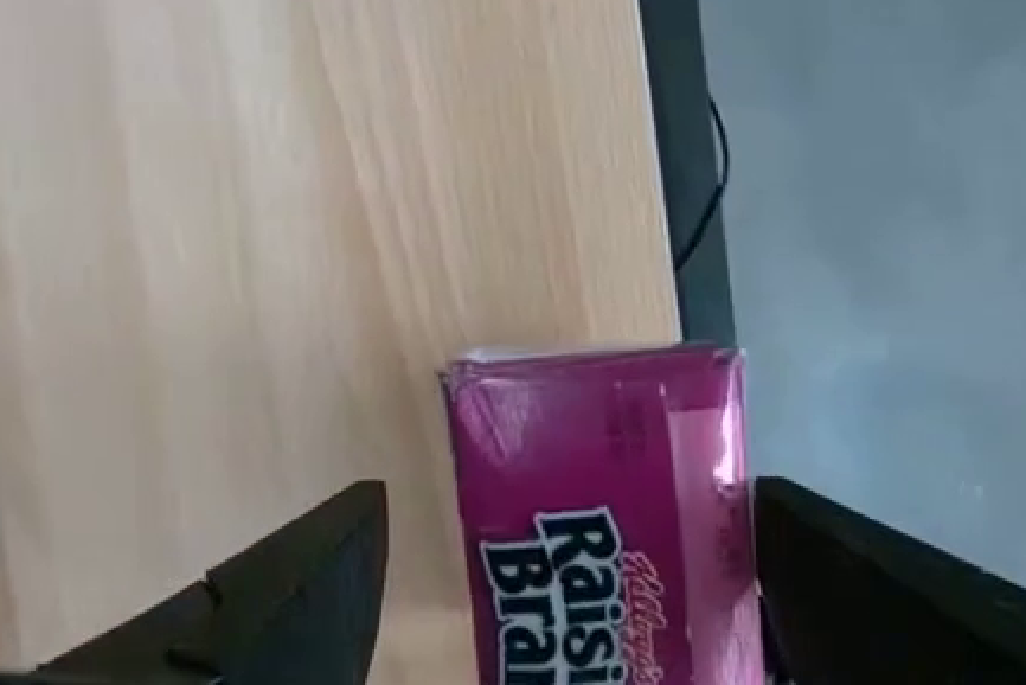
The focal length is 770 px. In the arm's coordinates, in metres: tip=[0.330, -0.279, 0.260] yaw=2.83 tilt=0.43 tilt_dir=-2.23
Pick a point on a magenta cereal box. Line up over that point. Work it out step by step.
Magenta cereal box: pixel (610, 570)
Spot straight below the gripper: (580, 508)
Error right in the image: about 0.002 m
Error up in the image: about -0.007 m
Image right, in the arm's axes = (cos(yaw), sin(yaw)) = (cos(2.83), sin(2.83)) = (-0.952, 0.307)
Image up, in the arm's axes = (-sin(yaw), cos(yaw)) = (-0.307, -0.952)
Move = error right * image right + error up * image up = 0.002 * (-0.952, 0.307) + (-0.007) * (-0.307, -0.952) = (0.000, 0.007) m
New position = tip + move = (0.330, -0.279) + (0.000, 0.007) = (0.330, -0.272) m
Distance to move = sqrt(0.000^2 + 0.007^2) = 0.007 m
Lined up before moving (within 0.02 m)? 0.007 < 0.02, so yes
